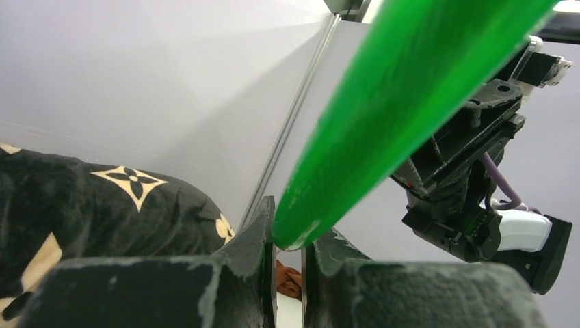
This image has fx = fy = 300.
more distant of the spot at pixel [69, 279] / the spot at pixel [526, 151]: spot at pixel [526, 151]
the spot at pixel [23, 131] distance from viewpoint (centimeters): 55.4
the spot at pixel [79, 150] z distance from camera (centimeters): 63.7
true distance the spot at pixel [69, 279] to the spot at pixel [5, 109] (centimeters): 70.2
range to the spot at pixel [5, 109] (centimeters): 52.4
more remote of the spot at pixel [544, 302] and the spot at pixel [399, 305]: spot at pixel [544, 302]
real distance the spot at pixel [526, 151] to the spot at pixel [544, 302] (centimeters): 34.6
